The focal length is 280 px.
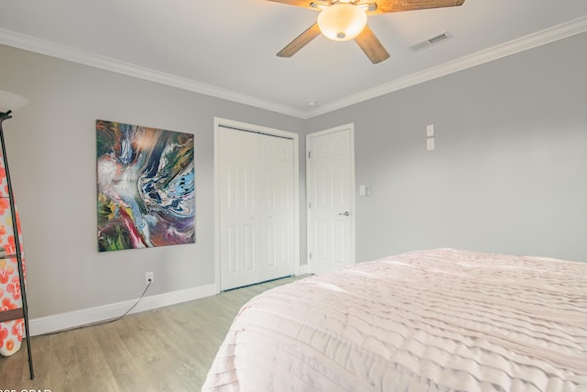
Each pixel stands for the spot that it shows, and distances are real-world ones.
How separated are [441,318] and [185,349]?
6.45 feet

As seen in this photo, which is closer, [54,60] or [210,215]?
[54,60]

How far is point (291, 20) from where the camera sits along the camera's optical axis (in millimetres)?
2108

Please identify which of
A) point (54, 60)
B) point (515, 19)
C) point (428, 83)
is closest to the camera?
point (515, 19)

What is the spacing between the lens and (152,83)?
118 inches

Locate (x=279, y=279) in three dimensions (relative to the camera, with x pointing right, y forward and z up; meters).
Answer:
(-0.20, 3.96, -1.18)

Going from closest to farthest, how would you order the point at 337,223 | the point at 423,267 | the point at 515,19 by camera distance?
the point at 423,267 → the point at 515,19 → the point at 337,223

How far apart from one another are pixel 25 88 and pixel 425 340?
330 centimetres

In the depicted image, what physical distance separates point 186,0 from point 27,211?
6.90 feet

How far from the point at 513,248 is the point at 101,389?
3.23 m

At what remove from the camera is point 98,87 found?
2691mm

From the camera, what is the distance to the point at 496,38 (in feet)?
7.73

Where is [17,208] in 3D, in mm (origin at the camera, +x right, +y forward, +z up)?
(-2233, 2305, -103)

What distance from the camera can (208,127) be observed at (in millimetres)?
3355

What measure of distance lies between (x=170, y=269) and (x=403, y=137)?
116 inches

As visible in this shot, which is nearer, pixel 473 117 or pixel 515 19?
pixel 515 19

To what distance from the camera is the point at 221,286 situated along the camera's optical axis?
3.39m

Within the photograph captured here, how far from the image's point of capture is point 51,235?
2434mm

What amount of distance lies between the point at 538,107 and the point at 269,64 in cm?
239

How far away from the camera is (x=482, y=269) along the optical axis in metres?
1.39

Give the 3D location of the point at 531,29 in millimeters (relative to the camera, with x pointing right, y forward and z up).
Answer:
(1897, 2227, 1321)

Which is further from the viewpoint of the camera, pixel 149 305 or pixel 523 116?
pixel 149 305

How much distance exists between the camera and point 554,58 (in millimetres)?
2254
